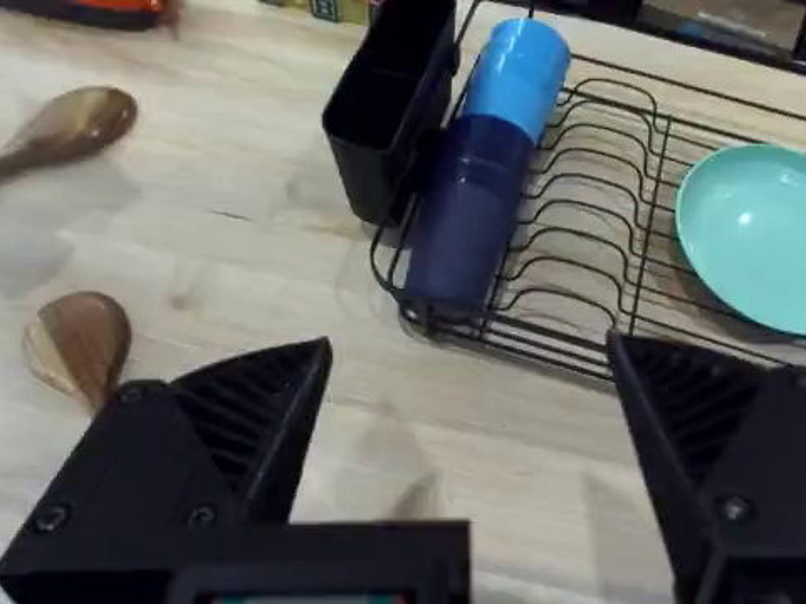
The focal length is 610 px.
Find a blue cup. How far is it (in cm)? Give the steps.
Location: (518, 76)
Edge pixels: (478, 59), (558, 90)
Apparent span = √((558 − 478)² + (90 − 59)²) = 86 px
Physical span ≈ 6.9 cm
Depth = focal length × physical span / apparent span = 610 × 6.9 / 86 = 48.9 cm
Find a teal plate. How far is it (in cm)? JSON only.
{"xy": [783, 235], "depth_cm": 51.3}
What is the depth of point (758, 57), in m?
0.51
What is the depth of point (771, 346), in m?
0.48
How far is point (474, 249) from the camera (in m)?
0.42
